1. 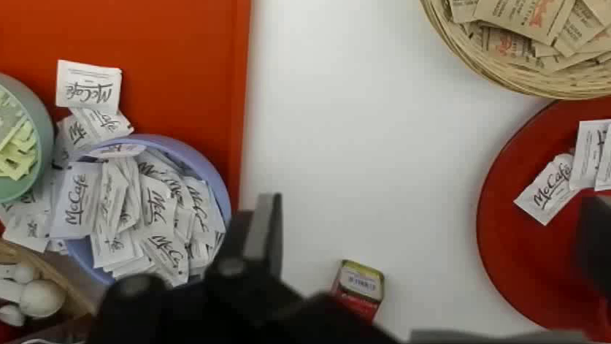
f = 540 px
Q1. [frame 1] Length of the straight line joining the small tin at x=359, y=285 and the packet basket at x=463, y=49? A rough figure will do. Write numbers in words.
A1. twenty-four centimetres

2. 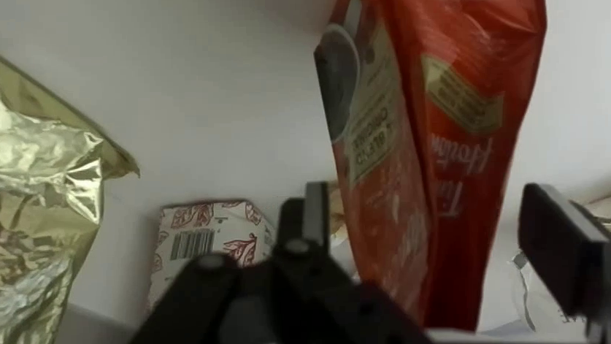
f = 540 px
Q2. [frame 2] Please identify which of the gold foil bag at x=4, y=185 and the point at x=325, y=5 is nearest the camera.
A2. the point at x=325, y=5

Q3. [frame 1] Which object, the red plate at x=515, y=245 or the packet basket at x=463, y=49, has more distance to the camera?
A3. the red plate

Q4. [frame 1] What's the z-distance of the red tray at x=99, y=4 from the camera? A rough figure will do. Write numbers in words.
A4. forty-eight centimetres

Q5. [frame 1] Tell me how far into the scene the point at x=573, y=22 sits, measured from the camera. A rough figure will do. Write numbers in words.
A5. thirty-eight centimetres

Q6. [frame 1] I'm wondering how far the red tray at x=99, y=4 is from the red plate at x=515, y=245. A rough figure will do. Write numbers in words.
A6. forty-three centimetres

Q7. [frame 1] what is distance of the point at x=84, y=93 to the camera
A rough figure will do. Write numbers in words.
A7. fifty-two centimetres

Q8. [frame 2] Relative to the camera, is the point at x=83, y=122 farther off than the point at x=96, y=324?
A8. no

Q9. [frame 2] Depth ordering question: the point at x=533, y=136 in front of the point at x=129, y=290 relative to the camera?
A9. yes

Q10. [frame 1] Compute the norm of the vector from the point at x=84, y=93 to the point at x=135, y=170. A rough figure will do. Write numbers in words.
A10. ten centimetres

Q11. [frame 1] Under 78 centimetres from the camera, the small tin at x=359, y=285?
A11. yes

